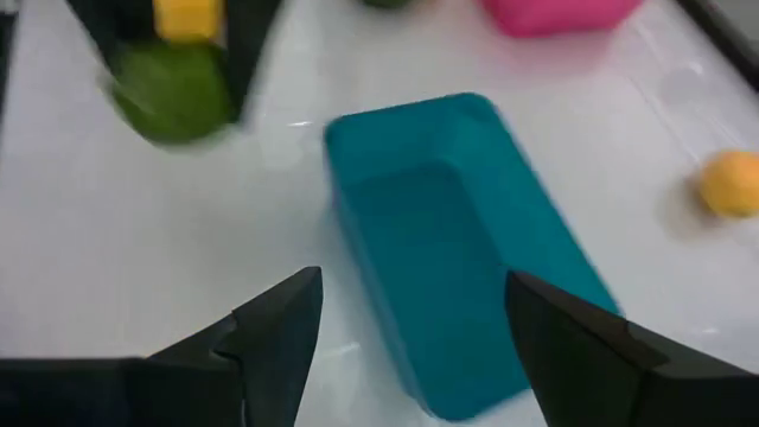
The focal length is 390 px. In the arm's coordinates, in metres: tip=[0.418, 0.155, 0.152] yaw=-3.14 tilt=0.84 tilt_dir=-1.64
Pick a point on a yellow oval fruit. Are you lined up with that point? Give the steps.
Yellow oval fruit: pixel (728, 184)
Spot straight below the gripper: (379, 355)
Gap right in the picture: about 0.290 m
Gap up in the picture: about 0.137 m
Picture right, in the arm's axes = (cos(yaw), sin(yaw)) = (cos(-3.14), sin(-3.14)) = (-1.000, -0.002)
Picture up, in the arm's axes = (-sin(yaw), cos(yaw)) = (0.002, -1.000)
Move = gap right * picture right + gap up * picture up = 0.290 * (-1.000, -0.002) + 0.137 * (0.002, -1.000) = (-0.290, -0.138) m
Goal = tip + move = (0.418, 0.155) + (-0.290, -0.138) = (0.128, 0.017) m
Distance to move = sqrt((-0.290)^2 + (-0.138)^2) = 0.321 m
Lined up (within 0.02 m)? 0.321 >= 0.02, so no
